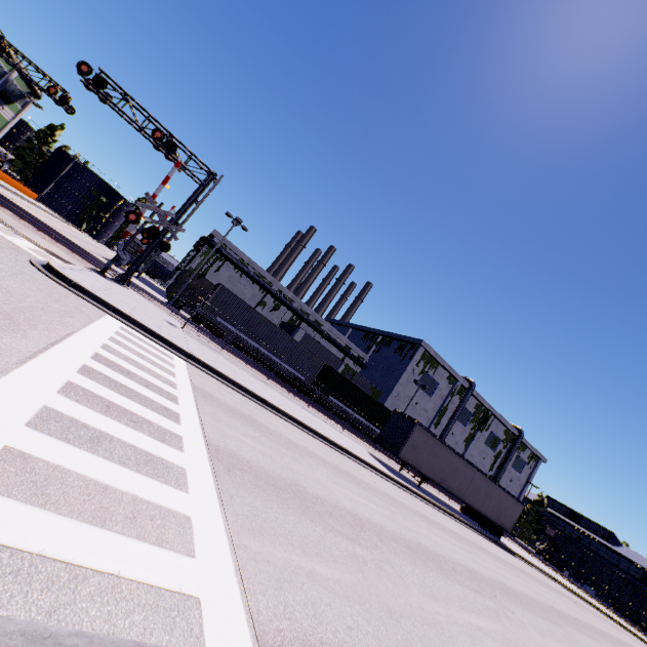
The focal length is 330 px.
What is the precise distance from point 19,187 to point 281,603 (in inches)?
2628

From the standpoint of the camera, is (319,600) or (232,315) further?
(232,315)

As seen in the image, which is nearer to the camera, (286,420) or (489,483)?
(286,420)

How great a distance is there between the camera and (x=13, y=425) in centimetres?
317

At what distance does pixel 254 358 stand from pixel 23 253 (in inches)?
1004

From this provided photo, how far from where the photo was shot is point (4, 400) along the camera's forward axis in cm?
342

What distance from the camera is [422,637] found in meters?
4.50

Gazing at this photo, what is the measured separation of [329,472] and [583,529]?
2842 inches

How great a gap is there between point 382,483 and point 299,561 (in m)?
12.8

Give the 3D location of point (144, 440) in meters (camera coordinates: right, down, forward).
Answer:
(-2.50, 1.63, 4.55)

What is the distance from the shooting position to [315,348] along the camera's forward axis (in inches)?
1670

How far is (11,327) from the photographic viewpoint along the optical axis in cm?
514

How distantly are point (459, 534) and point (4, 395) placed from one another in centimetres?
1956

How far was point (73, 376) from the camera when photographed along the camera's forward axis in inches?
195

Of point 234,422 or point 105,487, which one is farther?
point 234,422

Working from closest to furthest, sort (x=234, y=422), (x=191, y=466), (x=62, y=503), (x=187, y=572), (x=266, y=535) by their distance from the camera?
(x=62, y=503)
(x=187, y=572)
(x=266, y=535)
(x=191, y=466)
(x=234, y=422)

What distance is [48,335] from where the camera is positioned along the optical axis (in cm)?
580

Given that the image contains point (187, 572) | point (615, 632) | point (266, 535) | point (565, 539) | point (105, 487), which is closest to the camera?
point (187, 572)

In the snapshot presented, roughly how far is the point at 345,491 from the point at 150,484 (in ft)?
22.4

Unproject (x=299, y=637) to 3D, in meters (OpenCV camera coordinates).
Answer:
(-0.22, 2.91, 3.01)

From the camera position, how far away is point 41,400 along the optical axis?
12.6 ft

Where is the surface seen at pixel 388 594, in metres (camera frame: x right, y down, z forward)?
(0.99, 4.18, 5.03)

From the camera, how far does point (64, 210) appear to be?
70.0 metres
